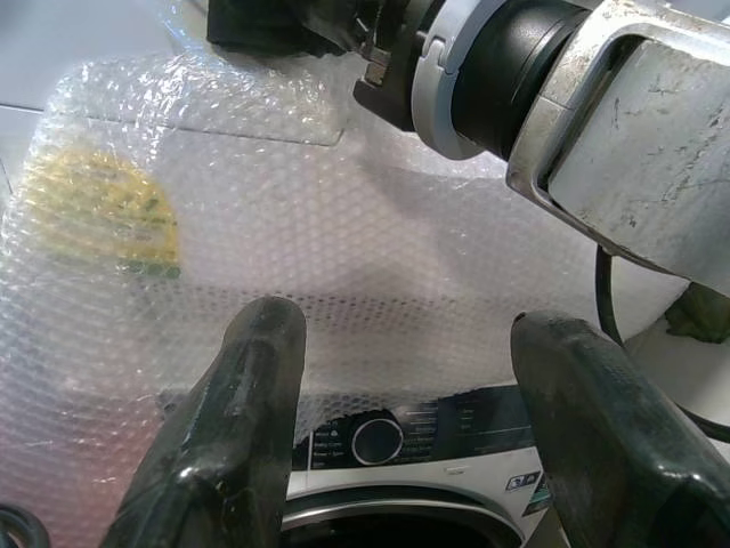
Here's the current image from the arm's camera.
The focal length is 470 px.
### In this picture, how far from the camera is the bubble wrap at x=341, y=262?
Roughly 29 centimetres

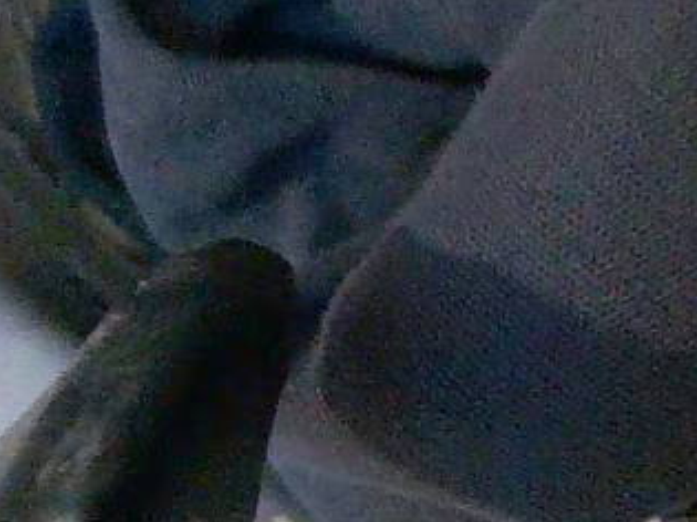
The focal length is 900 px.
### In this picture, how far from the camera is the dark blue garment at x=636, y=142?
Roughly 9 centimetres

